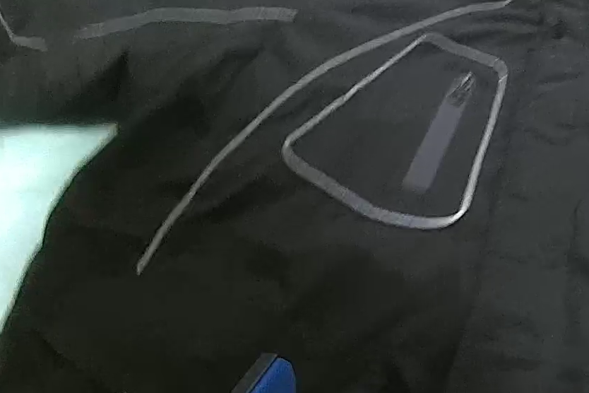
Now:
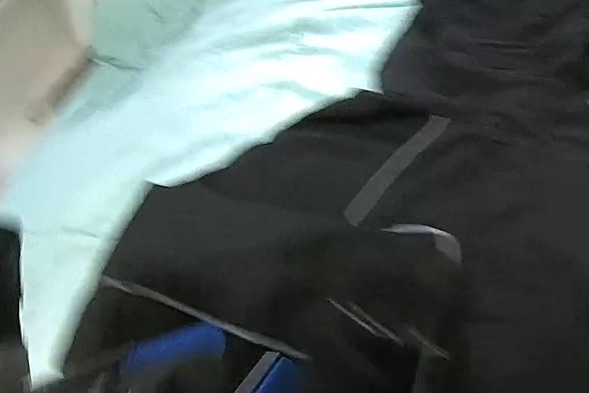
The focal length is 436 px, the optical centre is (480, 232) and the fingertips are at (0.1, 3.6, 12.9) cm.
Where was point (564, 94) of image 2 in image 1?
out of view
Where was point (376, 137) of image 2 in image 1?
out of view
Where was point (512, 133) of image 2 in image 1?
[565, 33]
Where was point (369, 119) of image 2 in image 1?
out of view
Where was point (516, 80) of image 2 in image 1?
[572, 3]
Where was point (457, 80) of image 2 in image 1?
out of view
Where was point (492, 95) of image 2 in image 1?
[552, 4]
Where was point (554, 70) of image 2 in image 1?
out of view
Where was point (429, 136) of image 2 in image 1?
[497, 5]
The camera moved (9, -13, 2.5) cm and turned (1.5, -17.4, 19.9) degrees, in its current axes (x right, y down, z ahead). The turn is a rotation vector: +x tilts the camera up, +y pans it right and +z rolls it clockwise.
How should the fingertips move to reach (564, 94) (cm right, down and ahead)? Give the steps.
Same point in image 1: out of view, so can't triangulate
Estimated depth: about 31.3 cm
Right of the camera: about 6.3 cm
Down from the camera: about -10.4 cm
Offset = (right, down, depth) - fingertips = (6.3, -10.4, 31.3) - (0.1, 3.6, 12.9) = (6.2, -14.0, 18.4) cm
Between the fingers? no
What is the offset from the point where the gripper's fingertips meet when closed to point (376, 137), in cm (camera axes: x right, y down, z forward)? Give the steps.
Same point in image 1: out of view, so can't triangulate
Estimated depth: about 33.4 cm
Right of the camera: about -8.3 cm
Down from the camera: about -7.6 cm
Offset = (right, down, depth) - fingertips = (-8.3, -7.6, 33.4) - (0.1, 3.6, 12.9) = (-8.4, -11.2, 20.5) cm
Between the fingers? no
